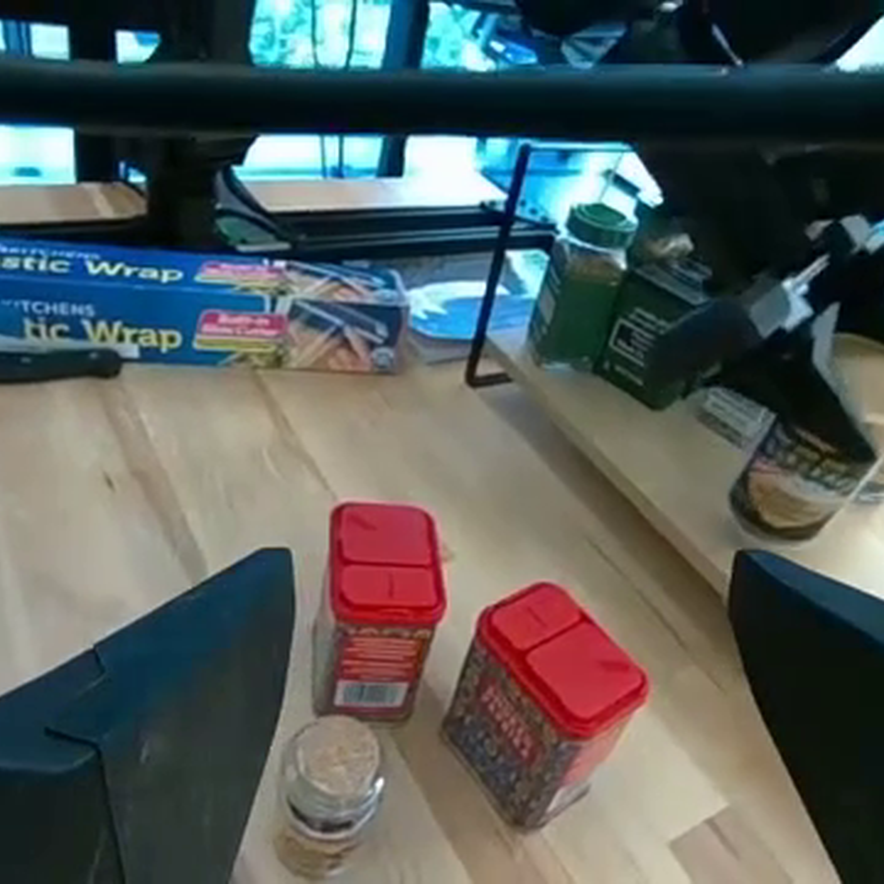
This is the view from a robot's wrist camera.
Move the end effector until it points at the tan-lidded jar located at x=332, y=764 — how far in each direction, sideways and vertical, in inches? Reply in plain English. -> Jog 2.0 inches to the left and 5.9 inches down.
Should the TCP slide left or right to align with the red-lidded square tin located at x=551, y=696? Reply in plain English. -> For the red-lidded square tin located at x=551, y=696, it's right.
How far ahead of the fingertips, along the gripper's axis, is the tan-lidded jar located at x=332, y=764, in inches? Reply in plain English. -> Close to 5.1 inches.
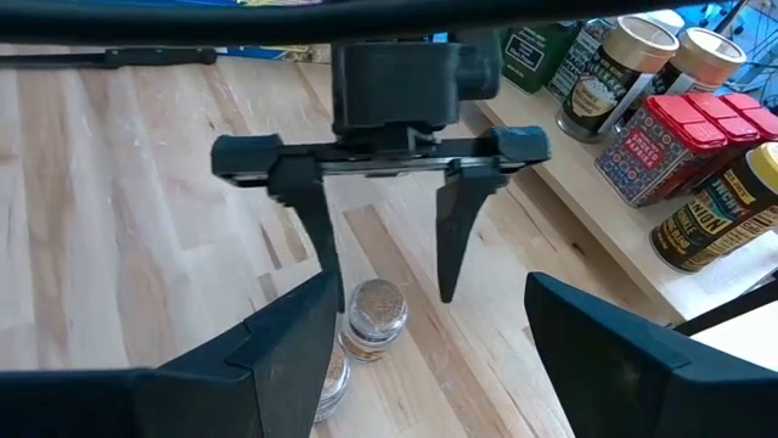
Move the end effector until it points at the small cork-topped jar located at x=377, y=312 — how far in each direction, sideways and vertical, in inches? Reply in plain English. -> Jog 0.9 inches to the left and 3.2 inches down.
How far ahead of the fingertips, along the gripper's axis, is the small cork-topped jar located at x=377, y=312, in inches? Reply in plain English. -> Close to 4.4 inches.
